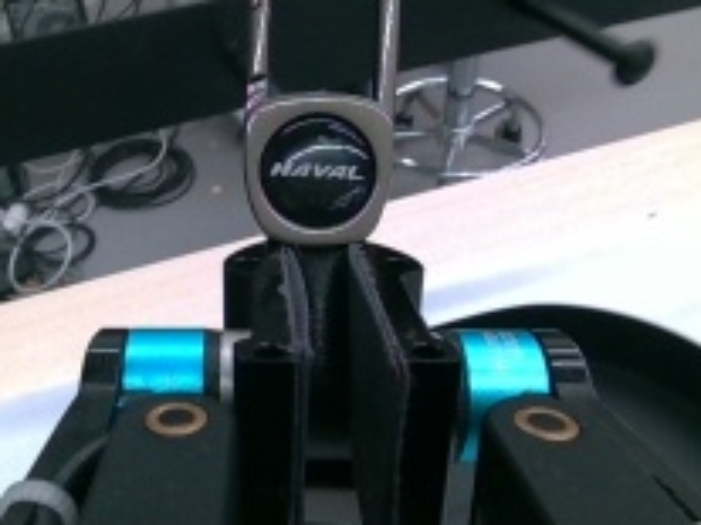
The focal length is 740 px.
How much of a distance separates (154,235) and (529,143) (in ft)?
2.576

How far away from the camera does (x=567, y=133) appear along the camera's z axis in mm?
1659

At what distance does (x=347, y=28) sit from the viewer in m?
0.119

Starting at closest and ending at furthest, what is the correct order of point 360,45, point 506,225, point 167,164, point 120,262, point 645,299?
point 360,45, point 645,299, point 506,225, point 120,262, point 167,164

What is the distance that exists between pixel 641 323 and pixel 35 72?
0.249m

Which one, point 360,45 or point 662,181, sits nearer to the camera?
point 360,45

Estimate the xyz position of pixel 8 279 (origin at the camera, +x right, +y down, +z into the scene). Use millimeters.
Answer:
(-640, 32, 1296)

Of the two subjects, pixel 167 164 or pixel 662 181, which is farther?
pixel 167 164

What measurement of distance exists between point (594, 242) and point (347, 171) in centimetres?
31.7

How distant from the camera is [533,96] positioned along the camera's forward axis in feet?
5.810

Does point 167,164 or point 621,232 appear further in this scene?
point 167,164

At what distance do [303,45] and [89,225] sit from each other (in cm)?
140.5

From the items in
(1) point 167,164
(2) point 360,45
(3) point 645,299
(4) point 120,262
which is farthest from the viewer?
(1) point 167,164

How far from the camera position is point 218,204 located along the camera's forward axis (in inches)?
58.80

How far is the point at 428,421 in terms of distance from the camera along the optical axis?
78 mm

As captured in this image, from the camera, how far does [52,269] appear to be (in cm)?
132.1

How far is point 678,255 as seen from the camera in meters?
0.391

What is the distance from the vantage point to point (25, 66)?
13.3 centimetres

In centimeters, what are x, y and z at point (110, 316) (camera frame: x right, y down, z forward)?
(-12.3, 2.8, 36.1)

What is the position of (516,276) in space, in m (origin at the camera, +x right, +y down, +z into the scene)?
(0.079, 0.007, 0.374)

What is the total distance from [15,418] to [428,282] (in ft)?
0.672

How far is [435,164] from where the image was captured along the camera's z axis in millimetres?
1508

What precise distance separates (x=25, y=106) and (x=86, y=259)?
1.286m
